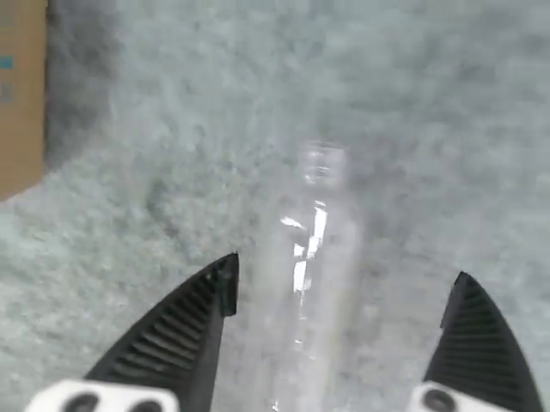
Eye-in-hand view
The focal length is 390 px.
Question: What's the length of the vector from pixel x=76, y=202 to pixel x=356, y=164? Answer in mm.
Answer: 123 millimetres.

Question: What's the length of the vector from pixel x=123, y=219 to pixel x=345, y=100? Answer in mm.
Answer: 109 millimetres.

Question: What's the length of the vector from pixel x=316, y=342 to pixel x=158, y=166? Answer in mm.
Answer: 115 millimetres.

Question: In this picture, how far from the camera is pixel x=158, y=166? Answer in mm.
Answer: 165 millimetres.

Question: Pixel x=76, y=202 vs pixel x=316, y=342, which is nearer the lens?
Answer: Pixel x=76, y=202.

